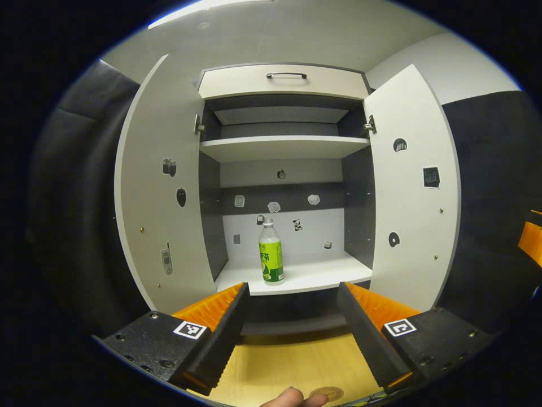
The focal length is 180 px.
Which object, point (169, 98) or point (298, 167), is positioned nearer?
point (169, 98)

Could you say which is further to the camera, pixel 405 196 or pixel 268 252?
pixel 268 252

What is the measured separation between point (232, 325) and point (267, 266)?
1.244 feet

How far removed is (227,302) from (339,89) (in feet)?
1.882

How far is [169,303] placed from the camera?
0.688ft

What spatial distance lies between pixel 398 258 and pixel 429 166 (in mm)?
237

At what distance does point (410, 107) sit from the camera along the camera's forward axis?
22.8 cm

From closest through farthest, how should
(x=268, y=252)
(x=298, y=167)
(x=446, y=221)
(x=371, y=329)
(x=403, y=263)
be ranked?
(x=371, y=329)
(x=446, y=221)
(x=403, y=263)
(x=268, y=252)
(x=298, y=167)

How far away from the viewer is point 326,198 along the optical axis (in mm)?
683

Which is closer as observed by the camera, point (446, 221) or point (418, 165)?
point (446, 221)

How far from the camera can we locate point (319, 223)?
684mm

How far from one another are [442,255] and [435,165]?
177 mm

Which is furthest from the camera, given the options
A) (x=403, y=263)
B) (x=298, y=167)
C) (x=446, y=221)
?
(x=298, y=167)

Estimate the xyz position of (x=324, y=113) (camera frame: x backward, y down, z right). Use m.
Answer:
(-0.546, -0.365, 0.181)

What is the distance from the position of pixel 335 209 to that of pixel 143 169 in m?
0.651

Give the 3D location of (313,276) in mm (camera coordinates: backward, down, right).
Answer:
(-497, 253, 125)

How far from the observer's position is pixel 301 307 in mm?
579

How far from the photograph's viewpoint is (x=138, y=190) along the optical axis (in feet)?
0.635

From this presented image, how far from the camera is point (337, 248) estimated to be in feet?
2.252

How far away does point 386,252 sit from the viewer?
365 millimetres

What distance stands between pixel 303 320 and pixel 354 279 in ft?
0.858

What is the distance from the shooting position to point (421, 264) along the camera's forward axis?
236 mm

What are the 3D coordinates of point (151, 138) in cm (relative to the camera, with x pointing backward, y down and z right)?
(-21.1, -10.9, -18.3)
